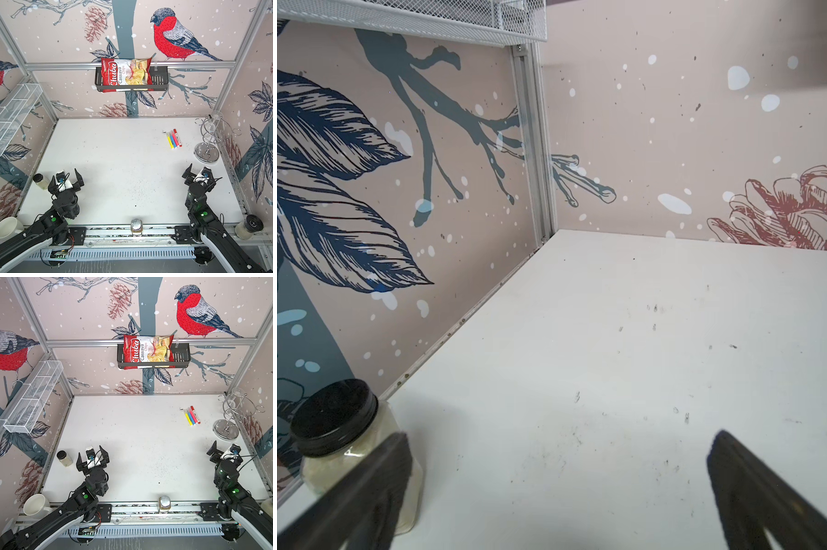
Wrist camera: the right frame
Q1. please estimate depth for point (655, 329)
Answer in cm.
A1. 37.0 centimeters

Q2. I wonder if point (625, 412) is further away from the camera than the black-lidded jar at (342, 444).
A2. yes

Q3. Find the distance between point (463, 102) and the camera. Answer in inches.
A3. 18.3 inches

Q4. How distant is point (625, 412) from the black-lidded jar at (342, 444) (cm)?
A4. 21.4 centimeters

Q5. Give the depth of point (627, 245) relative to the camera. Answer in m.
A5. 0.567 meters

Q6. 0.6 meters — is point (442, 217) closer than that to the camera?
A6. yes

